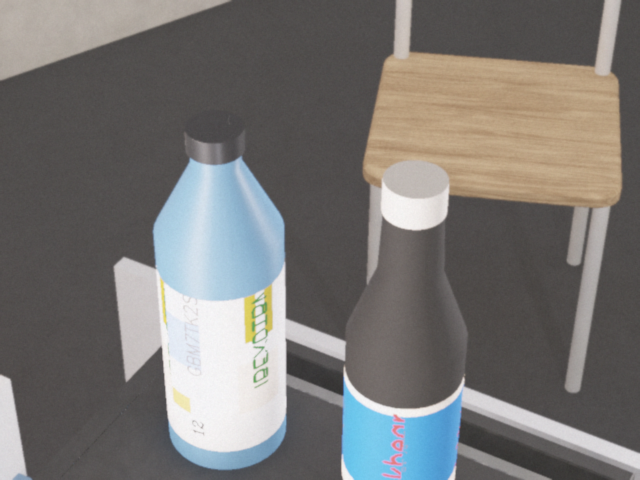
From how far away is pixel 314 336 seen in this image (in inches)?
64.16

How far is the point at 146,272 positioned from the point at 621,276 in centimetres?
150.1

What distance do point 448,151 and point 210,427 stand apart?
1.751 meters

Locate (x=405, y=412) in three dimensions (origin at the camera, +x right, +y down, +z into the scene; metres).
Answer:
(0.042, 0.084, 0.702)

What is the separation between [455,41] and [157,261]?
302.4 centimetres

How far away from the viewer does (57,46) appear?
11.793 feet

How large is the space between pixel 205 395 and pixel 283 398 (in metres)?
0.055

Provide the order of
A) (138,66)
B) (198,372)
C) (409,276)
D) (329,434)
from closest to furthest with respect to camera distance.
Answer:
(409,276) < (198,372) < (329,434) < (138,66)

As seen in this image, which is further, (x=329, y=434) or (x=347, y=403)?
(x=329, y=434)

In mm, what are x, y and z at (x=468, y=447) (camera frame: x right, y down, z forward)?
(91, 127, 886)

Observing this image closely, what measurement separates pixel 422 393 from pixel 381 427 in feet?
0.103

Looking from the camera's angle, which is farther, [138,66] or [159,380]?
[138,66]

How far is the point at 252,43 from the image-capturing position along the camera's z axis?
3689 millimetres

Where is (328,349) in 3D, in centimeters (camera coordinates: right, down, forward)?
(0.9, 12.2, 161.4)

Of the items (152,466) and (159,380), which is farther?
(159,380)

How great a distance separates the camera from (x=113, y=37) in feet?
12.097

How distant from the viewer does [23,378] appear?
2.719m

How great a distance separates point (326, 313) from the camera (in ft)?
9.421

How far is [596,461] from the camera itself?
851mm

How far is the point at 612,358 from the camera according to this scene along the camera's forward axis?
277.5 centimetres

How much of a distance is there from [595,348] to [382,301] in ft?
7.164

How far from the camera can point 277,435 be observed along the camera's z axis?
2.728 feet

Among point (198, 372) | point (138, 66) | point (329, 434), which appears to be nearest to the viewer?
point (198, 372)
